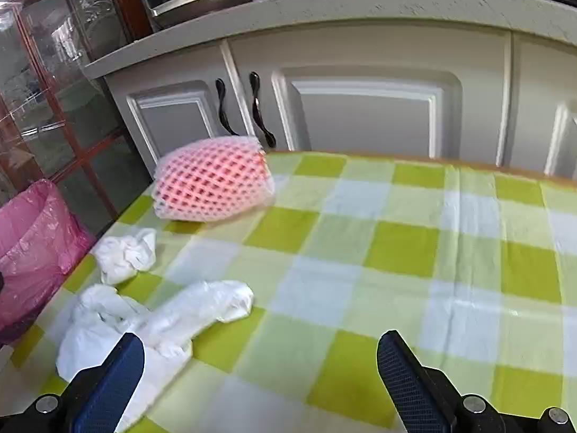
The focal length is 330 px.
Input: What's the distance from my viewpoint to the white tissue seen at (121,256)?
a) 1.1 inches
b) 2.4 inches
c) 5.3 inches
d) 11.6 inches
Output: d) 11.6 inches
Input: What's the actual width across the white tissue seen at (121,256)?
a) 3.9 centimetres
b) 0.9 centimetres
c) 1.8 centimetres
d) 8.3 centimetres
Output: a) 3.9 centimetres
